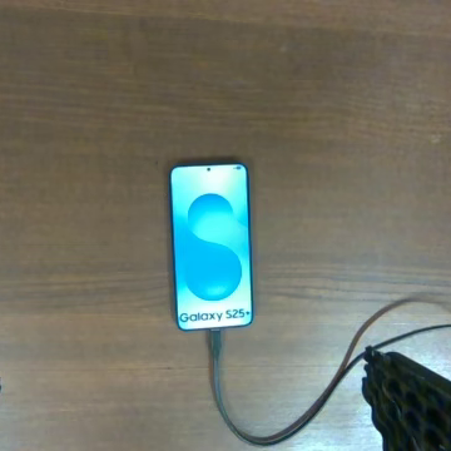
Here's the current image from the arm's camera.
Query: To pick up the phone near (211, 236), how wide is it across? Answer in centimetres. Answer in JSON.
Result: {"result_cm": 7.5}
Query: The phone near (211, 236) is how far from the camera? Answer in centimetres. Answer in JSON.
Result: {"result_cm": 38.9}
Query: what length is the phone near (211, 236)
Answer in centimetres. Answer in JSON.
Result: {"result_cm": 15.5}
